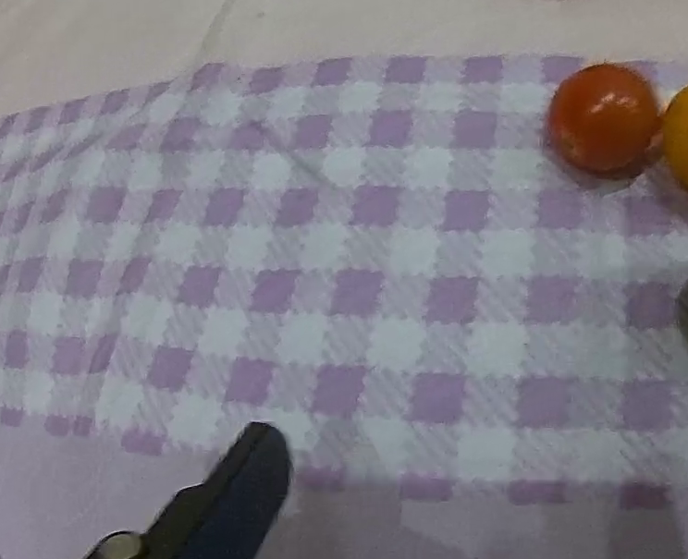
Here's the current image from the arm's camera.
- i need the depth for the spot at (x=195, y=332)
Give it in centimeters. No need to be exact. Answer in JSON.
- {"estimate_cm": 16}
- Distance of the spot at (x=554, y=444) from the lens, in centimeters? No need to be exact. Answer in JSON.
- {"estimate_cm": 12}
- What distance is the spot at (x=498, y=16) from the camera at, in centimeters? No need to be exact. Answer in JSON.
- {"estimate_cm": 18}
